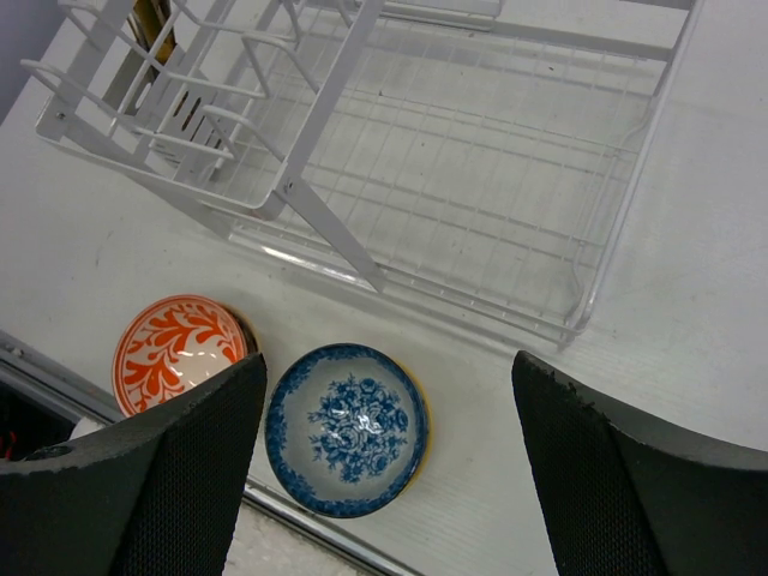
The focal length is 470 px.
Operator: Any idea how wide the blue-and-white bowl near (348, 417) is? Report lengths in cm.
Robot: Approximately 11.9 cm
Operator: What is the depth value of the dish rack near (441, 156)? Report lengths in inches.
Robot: Approximately 18.3 in
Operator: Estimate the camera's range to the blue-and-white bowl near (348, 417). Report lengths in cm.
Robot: Approximately 38.0 cm
